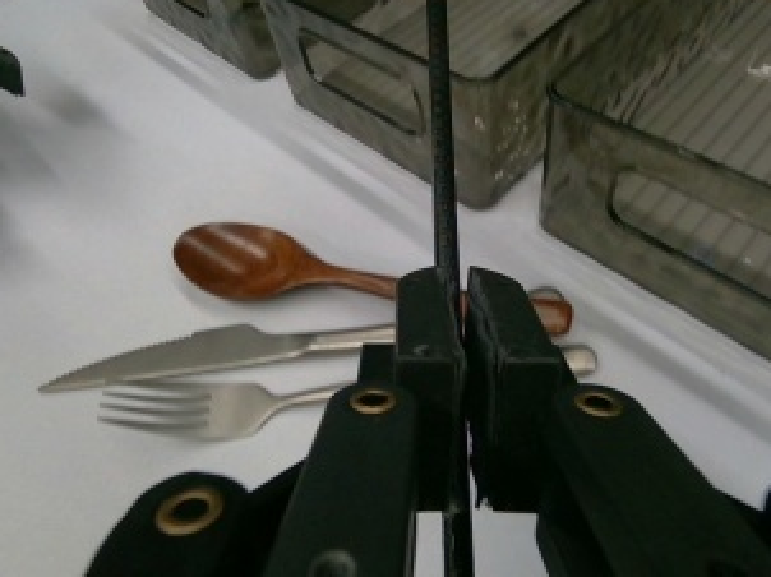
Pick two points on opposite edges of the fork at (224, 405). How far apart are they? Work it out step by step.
Actual size ≈ 2.2 cm
Edge pixels: (224, 384), (224, 438)
Apparent size = 438 − 384 = 54 px
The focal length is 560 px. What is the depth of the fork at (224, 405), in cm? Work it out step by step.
Distance from the camera = focal length × actual size ÷ apparent size = 560 × 2.2 ÷ 54 = 22.8 cm
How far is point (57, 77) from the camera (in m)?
0.396
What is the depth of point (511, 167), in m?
0.261
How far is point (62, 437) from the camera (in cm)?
23.2
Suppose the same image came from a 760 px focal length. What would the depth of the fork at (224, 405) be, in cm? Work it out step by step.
Distance from the camera = focal length × actual size ÷ apparent size = 760 × 2.2 ÷ 54 = 31.0 cm
